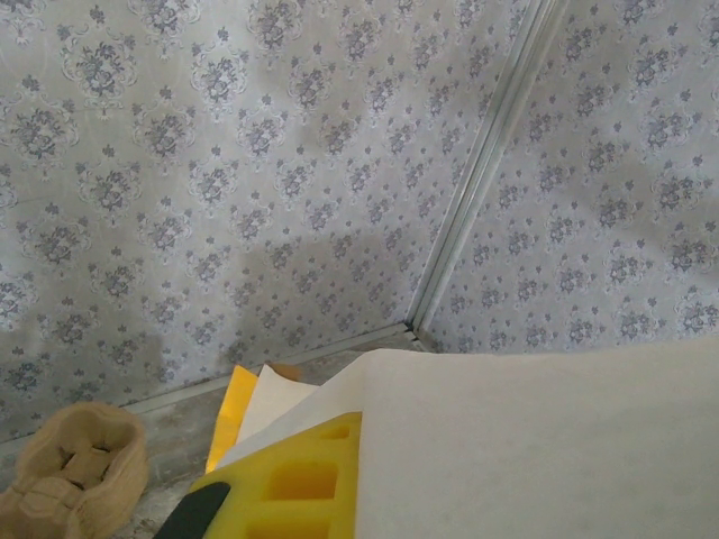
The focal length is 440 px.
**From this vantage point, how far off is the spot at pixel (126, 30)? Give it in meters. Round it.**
about 0.41 meters

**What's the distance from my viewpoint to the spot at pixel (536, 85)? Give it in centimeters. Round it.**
about 72 centimeters

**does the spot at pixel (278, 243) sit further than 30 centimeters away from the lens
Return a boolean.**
true

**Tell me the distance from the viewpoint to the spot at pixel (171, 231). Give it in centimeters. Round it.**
about 56 centimeters

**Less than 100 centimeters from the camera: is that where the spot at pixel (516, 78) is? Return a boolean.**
true

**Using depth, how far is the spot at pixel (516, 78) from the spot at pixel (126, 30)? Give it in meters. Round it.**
about 0.58 meters

